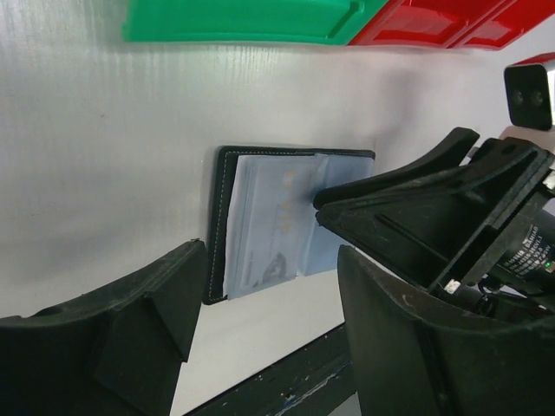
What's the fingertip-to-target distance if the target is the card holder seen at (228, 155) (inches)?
The card holder seen at (228, 155) is 3 inches away.
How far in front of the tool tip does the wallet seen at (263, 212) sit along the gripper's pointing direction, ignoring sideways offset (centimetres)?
6 centimetres in the pointing direction.
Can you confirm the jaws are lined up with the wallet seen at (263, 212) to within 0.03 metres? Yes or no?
No
